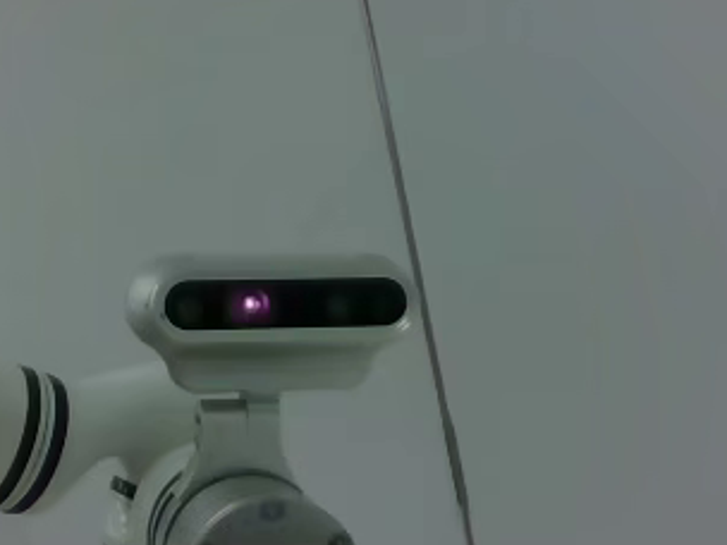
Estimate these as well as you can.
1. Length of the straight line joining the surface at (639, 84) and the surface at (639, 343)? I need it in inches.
5.3
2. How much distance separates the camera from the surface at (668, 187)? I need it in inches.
30.5
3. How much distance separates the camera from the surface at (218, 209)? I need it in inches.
29.7
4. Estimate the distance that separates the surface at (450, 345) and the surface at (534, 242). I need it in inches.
2.7
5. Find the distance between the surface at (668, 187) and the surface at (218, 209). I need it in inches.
9.3
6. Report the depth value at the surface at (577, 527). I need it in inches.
30.2
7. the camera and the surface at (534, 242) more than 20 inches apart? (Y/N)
Y
